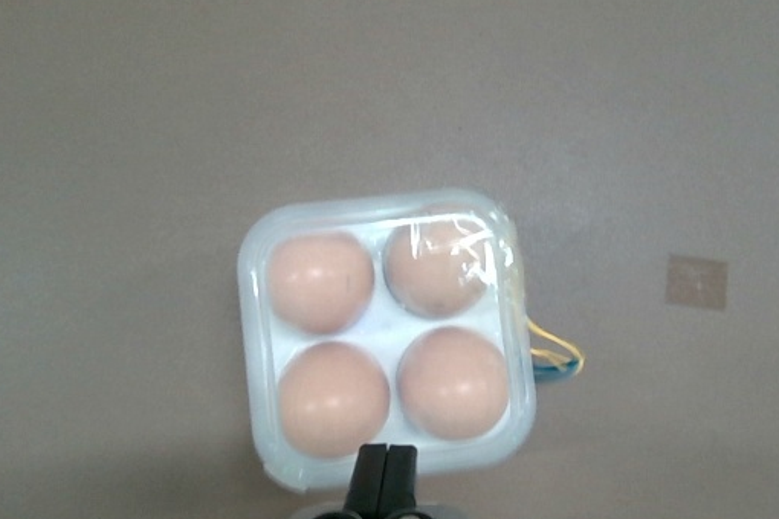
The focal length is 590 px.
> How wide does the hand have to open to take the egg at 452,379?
Maybe 3.9 centimeters.
